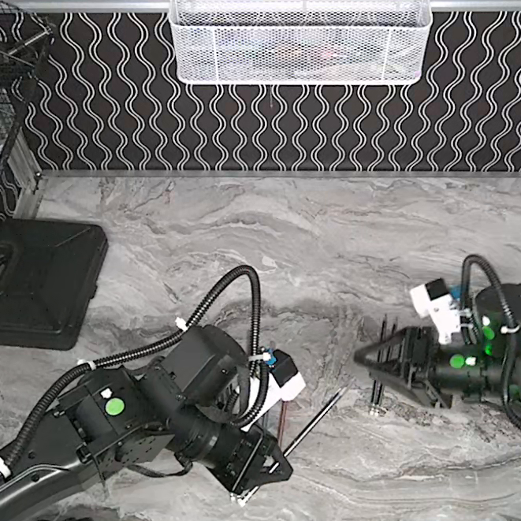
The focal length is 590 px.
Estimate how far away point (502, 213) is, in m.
1.168
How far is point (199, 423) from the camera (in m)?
0.586
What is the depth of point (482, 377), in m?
0.642
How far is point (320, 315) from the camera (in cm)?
102.2
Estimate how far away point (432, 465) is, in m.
0.863
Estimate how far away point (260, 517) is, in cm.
82.1
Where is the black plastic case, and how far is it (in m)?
(44, 273), 1.005 m
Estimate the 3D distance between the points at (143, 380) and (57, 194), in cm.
75.3
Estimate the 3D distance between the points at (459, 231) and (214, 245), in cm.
47.5
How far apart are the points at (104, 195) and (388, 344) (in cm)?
73.7
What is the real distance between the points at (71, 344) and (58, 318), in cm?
5.1
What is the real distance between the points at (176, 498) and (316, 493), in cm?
19.8
